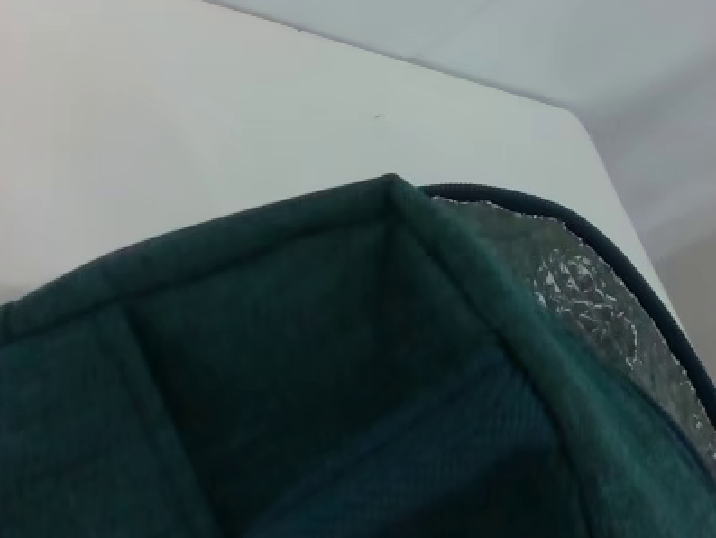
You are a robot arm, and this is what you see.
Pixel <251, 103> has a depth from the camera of 0.535 m.
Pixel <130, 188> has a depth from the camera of 0.439 m.
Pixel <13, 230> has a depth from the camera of 0.382 m.
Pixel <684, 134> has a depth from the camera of 1.058 m.
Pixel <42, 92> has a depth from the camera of 0.425 m.
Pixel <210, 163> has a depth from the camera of 0.488 m.
